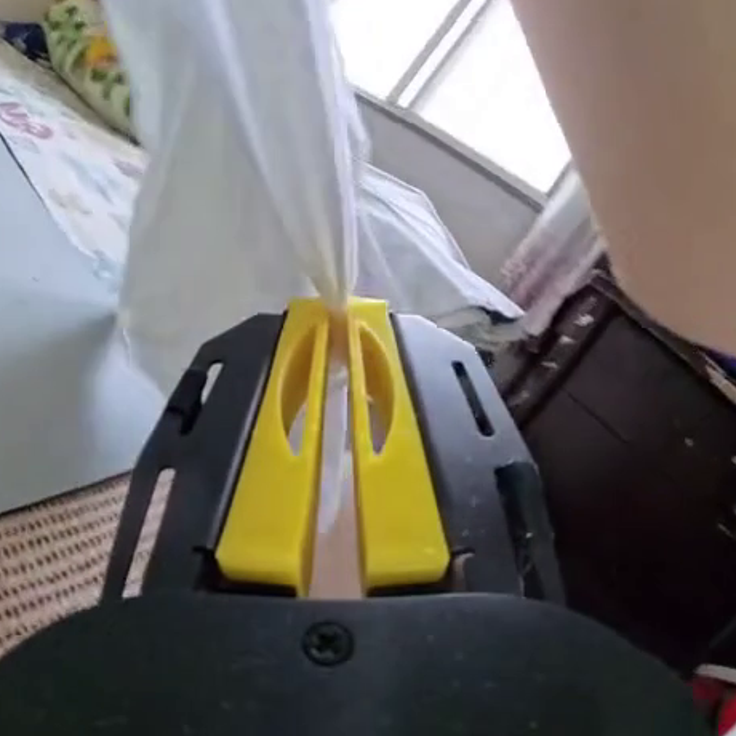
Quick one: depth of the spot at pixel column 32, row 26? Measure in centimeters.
Depth: 129.5 cm.
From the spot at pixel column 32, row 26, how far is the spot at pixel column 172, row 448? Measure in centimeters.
Close to 246.5 cm.
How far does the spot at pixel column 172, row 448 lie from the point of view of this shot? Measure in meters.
It's about 0.079 m away.
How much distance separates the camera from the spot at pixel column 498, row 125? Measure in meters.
Roughly 1.720 m.
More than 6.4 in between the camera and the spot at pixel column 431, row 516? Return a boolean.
False
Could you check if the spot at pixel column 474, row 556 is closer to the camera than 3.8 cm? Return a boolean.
False
